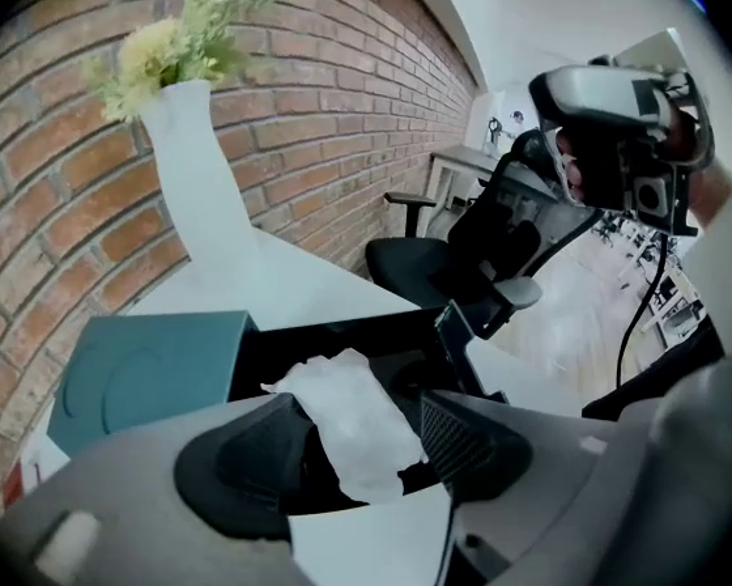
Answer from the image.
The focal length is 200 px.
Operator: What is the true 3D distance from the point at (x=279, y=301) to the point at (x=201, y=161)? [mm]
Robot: 183 mm.
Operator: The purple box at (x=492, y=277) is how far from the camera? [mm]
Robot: Purple box not found.
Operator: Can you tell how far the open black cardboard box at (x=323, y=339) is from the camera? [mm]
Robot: 168 mm.
